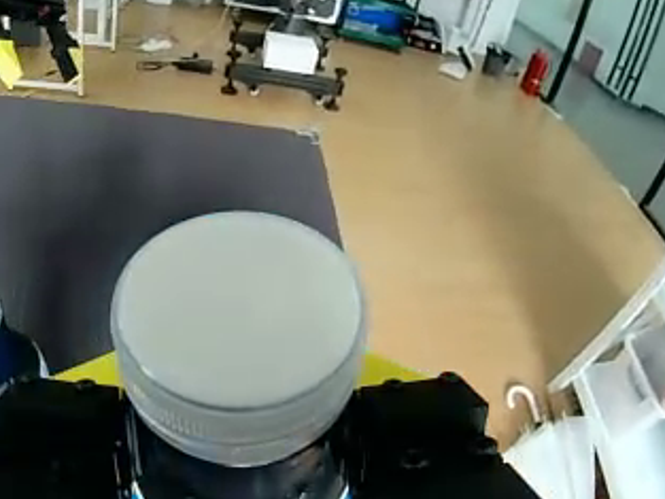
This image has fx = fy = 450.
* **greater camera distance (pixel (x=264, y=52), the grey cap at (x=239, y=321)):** Pixel (x=264, y=52)
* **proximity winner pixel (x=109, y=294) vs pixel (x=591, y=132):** Pixel (x=109, y=294)
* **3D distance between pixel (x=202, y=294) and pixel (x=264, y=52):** 2.49 m
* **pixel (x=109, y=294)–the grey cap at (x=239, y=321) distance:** 0.39 m
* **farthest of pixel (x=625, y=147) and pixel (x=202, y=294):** Pixel (x=625, y=147)
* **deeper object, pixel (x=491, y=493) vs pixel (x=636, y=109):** Pixel (x=636, y=109)
